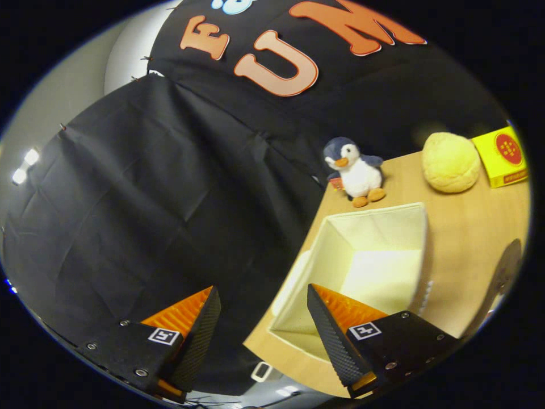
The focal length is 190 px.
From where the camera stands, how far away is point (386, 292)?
0.266 metres

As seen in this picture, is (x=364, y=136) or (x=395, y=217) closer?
(x=395, y=217)

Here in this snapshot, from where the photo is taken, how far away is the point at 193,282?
692mm

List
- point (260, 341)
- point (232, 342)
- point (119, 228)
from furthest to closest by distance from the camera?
point (232, 342) → point (119, 228) → point (260, 341)

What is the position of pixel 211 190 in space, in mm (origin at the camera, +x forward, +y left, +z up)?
(812, 276, 77)

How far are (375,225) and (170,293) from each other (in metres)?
0.812

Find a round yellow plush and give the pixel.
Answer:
(451, 161)

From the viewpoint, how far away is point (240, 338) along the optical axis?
2.322 feet

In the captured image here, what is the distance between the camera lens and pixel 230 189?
0.852 m

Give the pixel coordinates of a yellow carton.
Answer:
[503,156]

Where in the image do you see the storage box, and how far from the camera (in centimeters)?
(374, 255), 34.4 centimeters

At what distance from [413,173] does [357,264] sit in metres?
0.356

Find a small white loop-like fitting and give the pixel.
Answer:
[261,371]

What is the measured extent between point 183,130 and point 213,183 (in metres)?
0.356

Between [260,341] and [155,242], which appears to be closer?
[260,341]

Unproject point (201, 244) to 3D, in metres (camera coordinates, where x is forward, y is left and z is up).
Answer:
(0.747, 0.307, -0.197)

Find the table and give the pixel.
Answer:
(466, 249)

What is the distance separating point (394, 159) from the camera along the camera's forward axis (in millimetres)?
529

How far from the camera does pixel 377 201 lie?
0.495 meters

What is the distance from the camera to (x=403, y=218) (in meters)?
0.240

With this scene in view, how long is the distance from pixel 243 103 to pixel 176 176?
50.8 cm

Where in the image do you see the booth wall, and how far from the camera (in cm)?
[148, 199], 68.3 cm

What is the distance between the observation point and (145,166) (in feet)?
2.303
